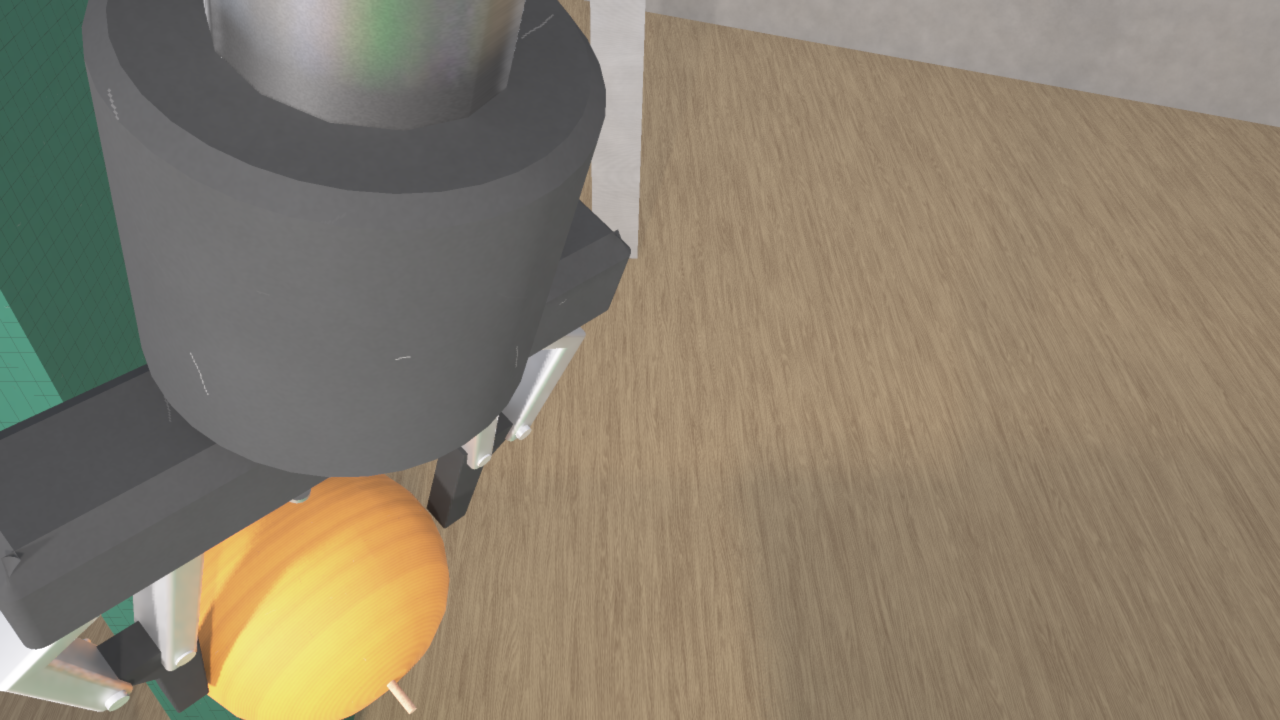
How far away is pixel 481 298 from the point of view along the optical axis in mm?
132

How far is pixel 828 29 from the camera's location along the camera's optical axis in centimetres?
311.5

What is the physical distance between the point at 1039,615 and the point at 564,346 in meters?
1.584

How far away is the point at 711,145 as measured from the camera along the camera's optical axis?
2671mm

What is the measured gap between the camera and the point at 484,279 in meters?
0.129

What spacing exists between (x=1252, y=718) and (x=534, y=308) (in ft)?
5.713

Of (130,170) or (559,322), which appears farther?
(559,322)

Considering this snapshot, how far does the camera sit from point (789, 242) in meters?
2.351

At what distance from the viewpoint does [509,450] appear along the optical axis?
1.840 meters

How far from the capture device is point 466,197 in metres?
0.116

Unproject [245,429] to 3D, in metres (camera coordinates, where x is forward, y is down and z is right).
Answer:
(0.147, 0.011, -0.061)

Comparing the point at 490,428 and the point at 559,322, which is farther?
the point at 490,428

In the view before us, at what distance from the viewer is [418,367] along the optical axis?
137 millimetres

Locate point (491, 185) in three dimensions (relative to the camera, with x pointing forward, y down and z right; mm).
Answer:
(118, -22, -18)

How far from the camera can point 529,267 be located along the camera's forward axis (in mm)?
136

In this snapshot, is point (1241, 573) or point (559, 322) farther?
point (1241, 573)

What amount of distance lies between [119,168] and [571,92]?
0.059 meters

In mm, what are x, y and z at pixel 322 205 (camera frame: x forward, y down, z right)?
(110, -18, -37)

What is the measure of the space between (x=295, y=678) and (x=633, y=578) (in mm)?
1427

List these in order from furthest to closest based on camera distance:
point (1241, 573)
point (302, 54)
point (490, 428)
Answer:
point (1241, 573)
point (490, 428)
point (302, 54)

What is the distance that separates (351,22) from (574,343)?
15.2 centimetres

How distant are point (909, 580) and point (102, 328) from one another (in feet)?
4.386

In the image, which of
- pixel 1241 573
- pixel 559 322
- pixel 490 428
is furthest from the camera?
pixel 1241 573
